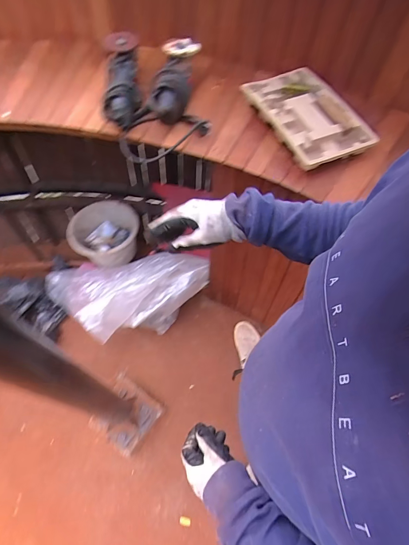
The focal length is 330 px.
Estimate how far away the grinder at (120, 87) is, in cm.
81.0
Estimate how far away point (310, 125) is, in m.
0.768
